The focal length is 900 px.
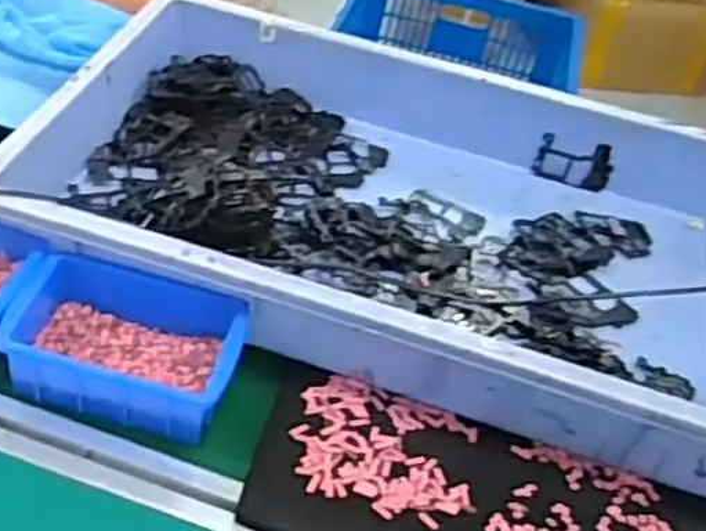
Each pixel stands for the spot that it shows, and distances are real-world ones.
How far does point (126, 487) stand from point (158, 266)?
149 mm

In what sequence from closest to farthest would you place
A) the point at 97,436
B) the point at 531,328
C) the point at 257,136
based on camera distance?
the point at 97,436
the point at 531,328
the point at 257,136

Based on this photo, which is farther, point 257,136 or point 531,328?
point 257,136

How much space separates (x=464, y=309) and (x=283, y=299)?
0.173 meters

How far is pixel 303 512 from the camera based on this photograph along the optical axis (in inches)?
21.43

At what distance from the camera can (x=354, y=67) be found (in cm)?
87.1

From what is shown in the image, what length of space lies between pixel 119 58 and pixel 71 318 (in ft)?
0.889

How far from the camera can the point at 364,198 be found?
2.602 ft

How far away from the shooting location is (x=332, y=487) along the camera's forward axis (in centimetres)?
56.2

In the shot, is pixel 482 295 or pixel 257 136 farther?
pixel 257 136

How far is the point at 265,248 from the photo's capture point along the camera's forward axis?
27.83 inches

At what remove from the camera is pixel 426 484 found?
0.583m

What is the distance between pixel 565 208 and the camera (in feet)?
2.768

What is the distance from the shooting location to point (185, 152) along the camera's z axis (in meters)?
0.788

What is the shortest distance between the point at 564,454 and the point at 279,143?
371mm

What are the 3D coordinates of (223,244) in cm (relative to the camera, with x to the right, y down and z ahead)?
(-9.9, -1.6, 68.1)

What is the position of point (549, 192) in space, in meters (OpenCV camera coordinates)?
(0.174, -0.065, 0.859)

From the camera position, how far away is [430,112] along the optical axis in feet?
2.877

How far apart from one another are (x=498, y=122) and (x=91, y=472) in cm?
50.6

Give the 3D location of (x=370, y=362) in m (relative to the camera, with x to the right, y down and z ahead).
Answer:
(0.011, 0.067, 0.631)

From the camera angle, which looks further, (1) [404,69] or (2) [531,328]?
(1) [404,69]

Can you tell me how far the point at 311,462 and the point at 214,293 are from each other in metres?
0.130

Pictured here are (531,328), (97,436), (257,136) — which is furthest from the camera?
(257,136)
